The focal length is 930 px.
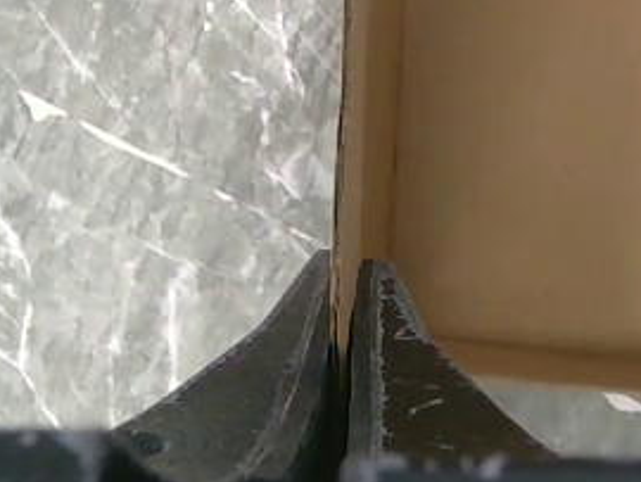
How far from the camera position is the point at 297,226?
420 millimetres

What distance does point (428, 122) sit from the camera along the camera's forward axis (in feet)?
1.288

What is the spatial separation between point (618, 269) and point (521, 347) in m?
0.051

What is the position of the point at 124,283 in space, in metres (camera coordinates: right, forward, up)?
(-0.088, 0.432, -0.019)

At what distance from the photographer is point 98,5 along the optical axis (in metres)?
0.462

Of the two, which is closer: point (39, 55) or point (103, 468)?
point (103, 468)

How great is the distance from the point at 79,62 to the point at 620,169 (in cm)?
26.1

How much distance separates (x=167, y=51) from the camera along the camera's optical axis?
45.0cm

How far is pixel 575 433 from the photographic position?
37.9 cm

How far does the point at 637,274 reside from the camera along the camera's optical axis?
37.4cm

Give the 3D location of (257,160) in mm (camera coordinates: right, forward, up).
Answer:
(-28, 430, 37)

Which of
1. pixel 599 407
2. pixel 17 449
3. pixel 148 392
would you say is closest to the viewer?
pixel 17 449

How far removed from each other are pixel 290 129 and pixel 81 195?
0.339 ft

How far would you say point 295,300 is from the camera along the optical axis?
0.124 meters

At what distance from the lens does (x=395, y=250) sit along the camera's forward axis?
0.396 meters

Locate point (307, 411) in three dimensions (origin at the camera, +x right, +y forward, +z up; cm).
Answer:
(-0.1, 9.1, -1.6)

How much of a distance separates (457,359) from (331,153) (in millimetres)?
111

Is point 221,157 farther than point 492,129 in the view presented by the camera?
Yes

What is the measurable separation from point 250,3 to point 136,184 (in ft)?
0.334

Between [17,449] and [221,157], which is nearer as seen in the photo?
[17,449]

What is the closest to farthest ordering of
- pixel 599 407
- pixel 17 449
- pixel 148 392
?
1. pixel 17 449
2. pixel 599 407
3. pixel 148 392

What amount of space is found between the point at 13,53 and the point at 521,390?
0.962 feet

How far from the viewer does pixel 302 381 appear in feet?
0.318
